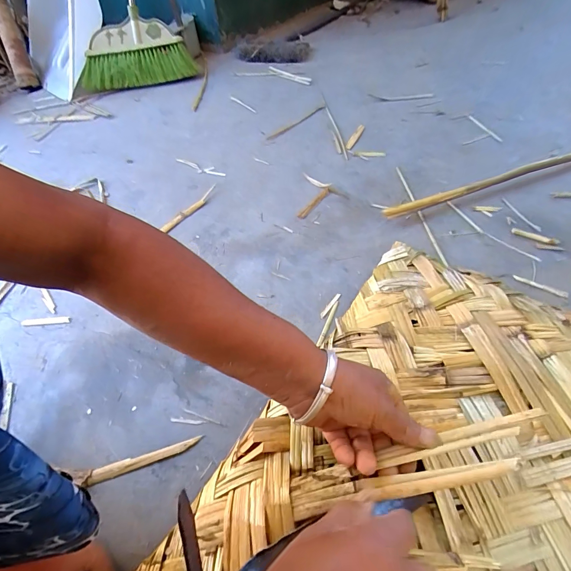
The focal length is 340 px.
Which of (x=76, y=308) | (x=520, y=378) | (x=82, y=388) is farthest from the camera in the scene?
(x=76, y=308)

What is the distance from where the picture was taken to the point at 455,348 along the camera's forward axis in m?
0.402

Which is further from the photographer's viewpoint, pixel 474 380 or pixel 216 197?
pixel 216 197

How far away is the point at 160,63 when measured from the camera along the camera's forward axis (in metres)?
1.048

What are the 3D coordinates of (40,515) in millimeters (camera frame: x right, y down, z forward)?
(-143, 134, 197)

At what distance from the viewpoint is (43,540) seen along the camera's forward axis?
22.5 centimetres

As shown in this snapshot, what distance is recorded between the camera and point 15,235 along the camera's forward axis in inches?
7.80

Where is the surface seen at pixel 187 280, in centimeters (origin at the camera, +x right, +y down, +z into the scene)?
(-7.6, -0.4, 26.4)

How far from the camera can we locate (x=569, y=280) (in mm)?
478

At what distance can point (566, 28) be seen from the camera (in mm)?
1009

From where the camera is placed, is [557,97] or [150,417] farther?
[557,97]

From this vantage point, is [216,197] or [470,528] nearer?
[470,528]

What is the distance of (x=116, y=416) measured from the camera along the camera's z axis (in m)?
0.409

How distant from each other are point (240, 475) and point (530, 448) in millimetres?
289

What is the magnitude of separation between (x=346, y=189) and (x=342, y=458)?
0.497 metres

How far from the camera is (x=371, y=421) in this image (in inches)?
10.79

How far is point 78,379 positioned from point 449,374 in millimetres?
459

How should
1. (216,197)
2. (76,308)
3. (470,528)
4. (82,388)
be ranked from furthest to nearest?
1. (216,197)
2. (76,308)
3. (82,388)
4. (470,528)

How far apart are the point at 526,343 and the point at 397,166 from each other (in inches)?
16.59

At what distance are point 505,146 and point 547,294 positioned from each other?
1.313 feet

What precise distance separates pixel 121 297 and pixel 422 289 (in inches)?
14.45

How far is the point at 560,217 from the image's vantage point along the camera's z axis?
0.561m

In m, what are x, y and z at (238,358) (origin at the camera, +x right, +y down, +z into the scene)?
(-0.037, 0.057, 0.266)
